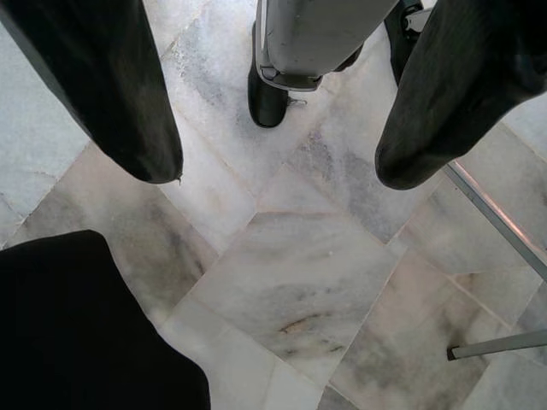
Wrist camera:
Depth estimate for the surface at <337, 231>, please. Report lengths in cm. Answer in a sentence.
Relative to the camera, the surface at <337, 231> sits at a depth of 68.4 cm.
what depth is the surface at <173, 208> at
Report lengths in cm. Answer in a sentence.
The camera sees the surface at <173, 208> at a depth of 64.8 cm.
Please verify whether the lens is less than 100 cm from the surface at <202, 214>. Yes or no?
yes
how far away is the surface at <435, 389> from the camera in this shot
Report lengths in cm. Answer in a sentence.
From the viewpoint of this photo, the surface at <435, 389> is 76.4 cm away.
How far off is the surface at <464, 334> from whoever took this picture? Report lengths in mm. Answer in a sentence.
Measured from the camera, the surface at <464, 334> is 751 mm away.
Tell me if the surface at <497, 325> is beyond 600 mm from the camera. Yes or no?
yes
